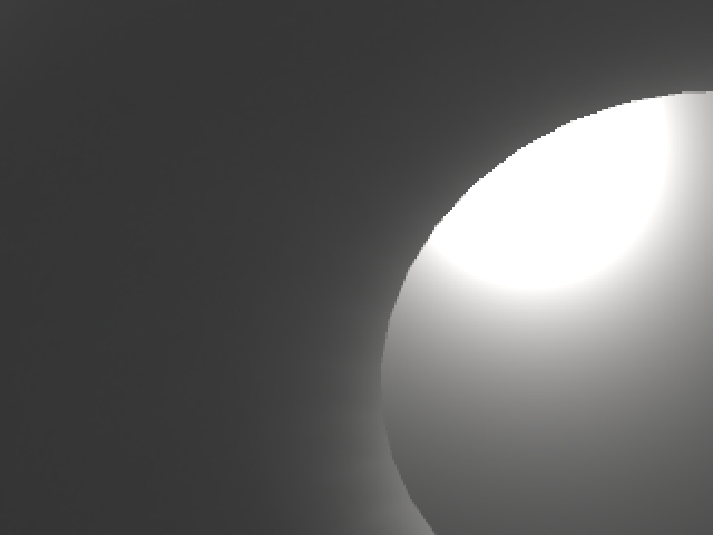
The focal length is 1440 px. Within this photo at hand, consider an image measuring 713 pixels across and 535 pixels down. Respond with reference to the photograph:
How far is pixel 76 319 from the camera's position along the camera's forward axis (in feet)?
0.464

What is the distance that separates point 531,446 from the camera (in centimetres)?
16.4

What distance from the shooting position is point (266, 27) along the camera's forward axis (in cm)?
13.1

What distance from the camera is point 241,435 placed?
161 mm

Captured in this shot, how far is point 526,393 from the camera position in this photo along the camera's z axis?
0.161 meters

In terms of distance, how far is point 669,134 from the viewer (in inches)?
5.82

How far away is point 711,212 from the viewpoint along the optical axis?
151 millimetres

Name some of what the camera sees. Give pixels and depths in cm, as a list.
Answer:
- bowl (435,275): 15.6 cm
